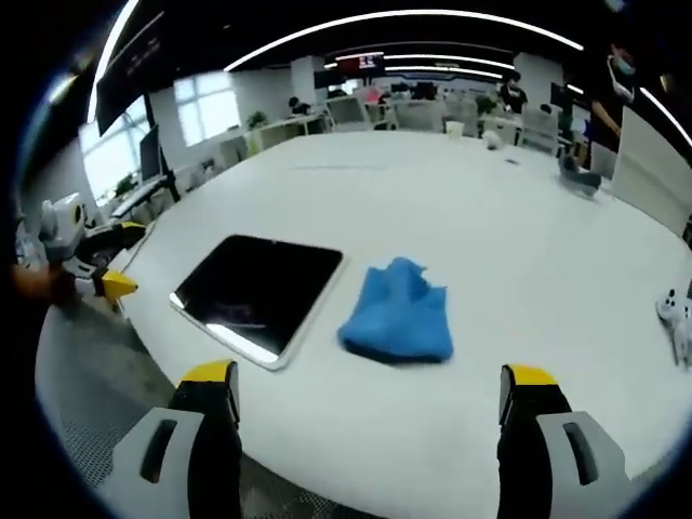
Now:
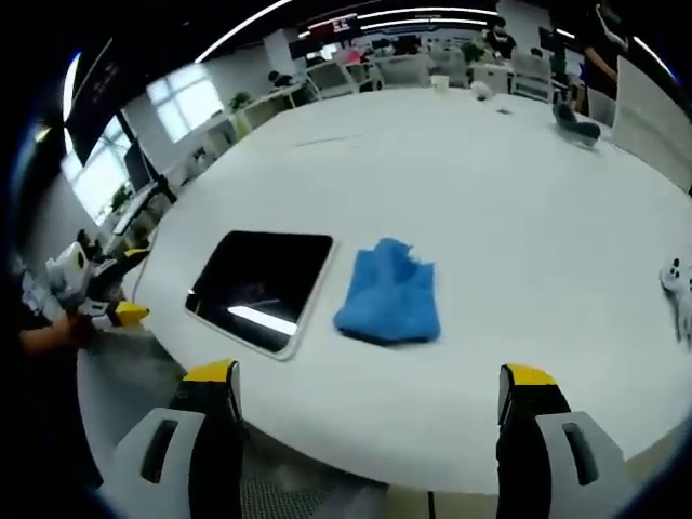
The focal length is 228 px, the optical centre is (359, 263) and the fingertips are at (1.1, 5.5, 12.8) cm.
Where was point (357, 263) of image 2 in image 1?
[367, 279]
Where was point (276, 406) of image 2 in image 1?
[261, 418]
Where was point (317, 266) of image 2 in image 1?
[323, 279]
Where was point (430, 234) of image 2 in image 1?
[441, 260]
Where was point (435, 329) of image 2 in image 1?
[448, 347]
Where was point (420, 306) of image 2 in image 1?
[431, 325]
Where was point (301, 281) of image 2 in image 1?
[304, 292]
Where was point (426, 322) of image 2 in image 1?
[439, 340]
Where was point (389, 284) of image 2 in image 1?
[401, 301]
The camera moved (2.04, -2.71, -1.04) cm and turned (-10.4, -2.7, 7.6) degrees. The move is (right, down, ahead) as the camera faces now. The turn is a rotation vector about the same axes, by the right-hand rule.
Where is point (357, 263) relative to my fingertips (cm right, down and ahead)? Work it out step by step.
In image 1: (367, 279)
Lens distortion: small
Without the rotation = (367, 279) rotated by (10.4, 2.7, -7.6) degrees = (377, 236)
Shift in y = 236 - 263 = -27 px
Pixels from centre = 236 - 263 = -27 px
Depth = (focal length * move down - pixels from centre * move ahead) / shift = (228 * (-2.71) - (-27) * (-1.04)) / (-27) = (-617.88 - 28.08) / (-27) = -645.96 / (-27) = 23.9 cm
Right of the camera = (x - centre x) * depth / focal length = (357 - 359) * 23.9 / 228 = -0.2 cm
Down from the camera = (y - centre y) * depth / focal length = (263 - 263) * 23.9 / 228 = 0.0 cm
Offset = (right, down, depth) - fingertips = (-0.2, 0.0, 23.9) - (1.1, 5.5, 12.8) = (-1.3, -5.5, 11.1) cm
Between the fingers? no
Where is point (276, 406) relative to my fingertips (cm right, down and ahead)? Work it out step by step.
In image 1: (261, 418)
Lens distortion: too large to triangulate
Estimated depth ~ 17.5 cm
Right of the camera ~ -7.9 cm
Down from the camera ~ 13.5 cm
Offset = (right, down, depth) - fingertips = (-7.9, 13.5, 17.5) - (1.1, 5.5, 12.8) = (-9.0, 8.0, 4.7) cm
Between the fingers? no
